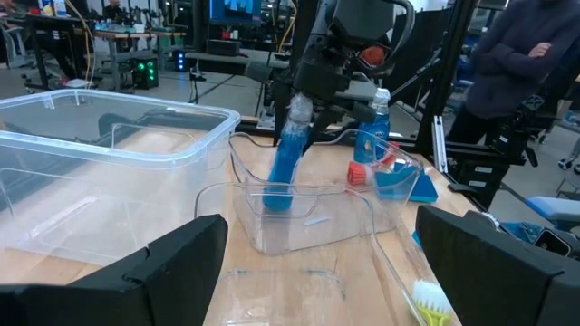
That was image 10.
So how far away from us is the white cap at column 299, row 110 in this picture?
around 34.3 cm
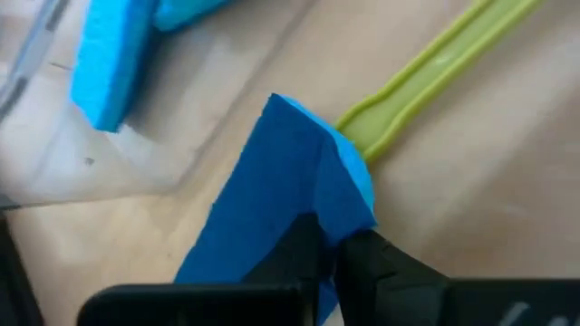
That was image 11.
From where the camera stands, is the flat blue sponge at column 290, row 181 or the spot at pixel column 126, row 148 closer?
the flat blue sponge at column 290, row 181
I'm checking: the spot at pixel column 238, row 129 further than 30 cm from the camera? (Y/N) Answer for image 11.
N
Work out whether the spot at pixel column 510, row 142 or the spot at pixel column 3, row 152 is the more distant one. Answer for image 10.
the spot at pixel column 510, row 142
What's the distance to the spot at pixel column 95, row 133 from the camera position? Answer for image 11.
around 20.7 cm
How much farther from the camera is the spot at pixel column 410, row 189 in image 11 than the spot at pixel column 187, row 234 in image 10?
3.3 cm
